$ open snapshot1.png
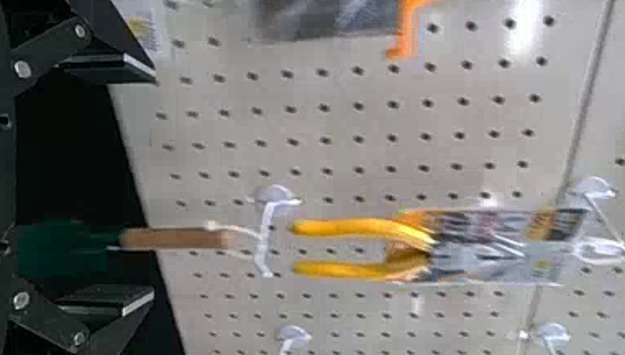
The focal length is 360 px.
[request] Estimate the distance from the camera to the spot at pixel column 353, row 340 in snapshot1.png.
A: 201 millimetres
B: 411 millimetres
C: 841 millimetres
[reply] B
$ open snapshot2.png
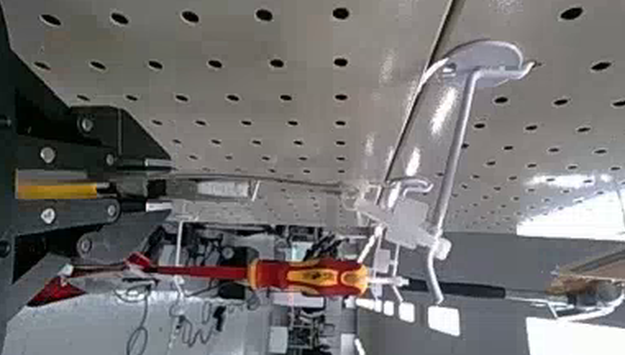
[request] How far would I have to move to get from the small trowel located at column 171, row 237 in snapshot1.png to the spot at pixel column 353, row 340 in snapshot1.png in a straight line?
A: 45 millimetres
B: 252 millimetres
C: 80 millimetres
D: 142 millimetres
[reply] B
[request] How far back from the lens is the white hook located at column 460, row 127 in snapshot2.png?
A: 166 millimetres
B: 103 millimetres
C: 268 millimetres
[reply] A
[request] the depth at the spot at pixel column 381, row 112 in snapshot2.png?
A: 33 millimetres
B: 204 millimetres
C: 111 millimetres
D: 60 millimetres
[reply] B
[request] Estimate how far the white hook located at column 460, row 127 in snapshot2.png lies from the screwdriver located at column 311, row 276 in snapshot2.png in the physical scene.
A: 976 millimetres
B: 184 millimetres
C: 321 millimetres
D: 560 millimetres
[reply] B
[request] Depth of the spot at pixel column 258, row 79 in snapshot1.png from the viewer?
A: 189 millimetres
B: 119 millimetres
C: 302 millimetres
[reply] C
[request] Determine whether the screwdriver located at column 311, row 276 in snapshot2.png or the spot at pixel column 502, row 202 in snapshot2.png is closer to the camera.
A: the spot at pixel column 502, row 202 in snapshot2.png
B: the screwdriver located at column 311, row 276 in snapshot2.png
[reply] B
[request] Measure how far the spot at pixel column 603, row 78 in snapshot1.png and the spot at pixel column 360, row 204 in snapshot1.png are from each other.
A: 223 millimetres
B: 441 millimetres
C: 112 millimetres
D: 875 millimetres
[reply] A
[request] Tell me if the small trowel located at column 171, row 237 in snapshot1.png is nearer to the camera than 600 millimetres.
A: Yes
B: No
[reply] A
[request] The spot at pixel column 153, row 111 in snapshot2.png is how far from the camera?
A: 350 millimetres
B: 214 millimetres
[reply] B
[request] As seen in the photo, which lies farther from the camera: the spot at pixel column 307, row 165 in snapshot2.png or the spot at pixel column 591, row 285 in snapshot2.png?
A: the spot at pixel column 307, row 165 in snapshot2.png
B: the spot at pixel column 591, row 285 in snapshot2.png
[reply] B
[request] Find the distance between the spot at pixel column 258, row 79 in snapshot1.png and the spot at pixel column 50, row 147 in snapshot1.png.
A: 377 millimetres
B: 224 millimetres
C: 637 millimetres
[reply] B
